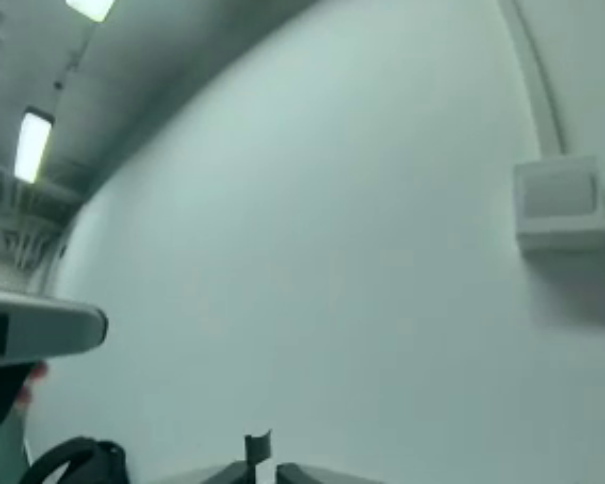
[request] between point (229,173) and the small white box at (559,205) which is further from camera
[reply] Point (229,173).
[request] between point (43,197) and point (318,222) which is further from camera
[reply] Point (43,197).
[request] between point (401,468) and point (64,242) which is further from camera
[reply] Point (64,242).
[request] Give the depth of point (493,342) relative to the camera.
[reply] ~28.9 cm.
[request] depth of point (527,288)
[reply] ~29.0 cm.
